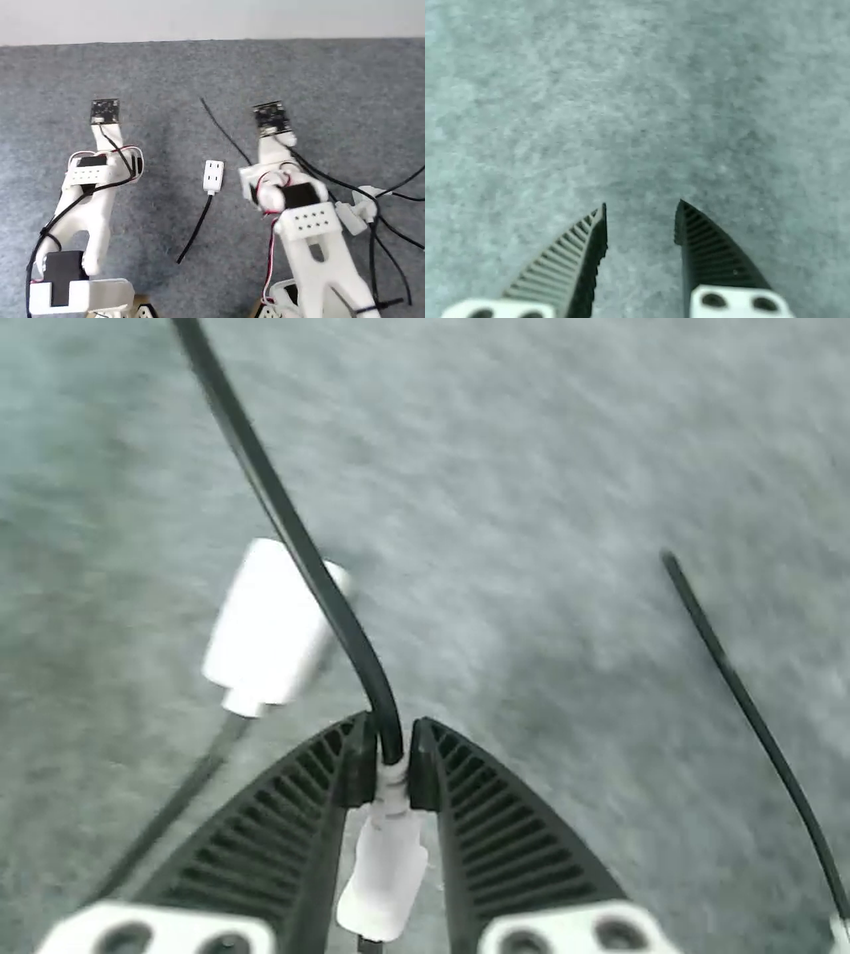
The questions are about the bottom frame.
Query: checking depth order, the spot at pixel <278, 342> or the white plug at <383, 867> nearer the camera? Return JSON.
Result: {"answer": "white plug at <383, 867>"}
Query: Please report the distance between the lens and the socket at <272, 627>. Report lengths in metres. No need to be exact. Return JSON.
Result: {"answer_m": 0.19}
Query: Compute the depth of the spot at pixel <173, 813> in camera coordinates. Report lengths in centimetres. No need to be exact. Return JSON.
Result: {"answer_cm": 20}
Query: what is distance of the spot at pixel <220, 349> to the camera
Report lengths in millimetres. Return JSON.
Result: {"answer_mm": 232}
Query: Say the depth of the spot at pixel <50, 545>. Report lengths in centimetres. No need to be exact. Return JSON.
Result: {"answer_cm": 22}
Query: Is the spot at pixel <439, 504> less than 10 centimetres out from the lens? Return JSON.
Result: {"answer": false}
